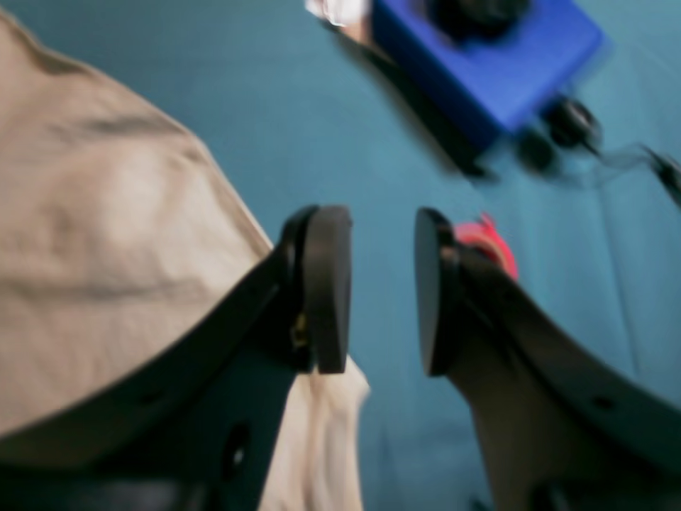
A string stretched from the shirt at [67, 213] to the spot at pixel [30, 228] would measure 2.0 centimetres.
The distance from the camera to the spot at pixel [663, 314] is 24.2 centimetres.
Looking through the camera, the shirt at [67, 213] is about 23.3 centimetres away.
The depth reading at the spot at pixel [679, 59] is 27.0 centimetres.
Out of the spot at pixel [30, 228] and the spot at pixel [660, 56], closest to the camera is the spot at pixel [30, 228].
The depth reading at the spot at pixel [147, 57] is 24.9 centimetres.
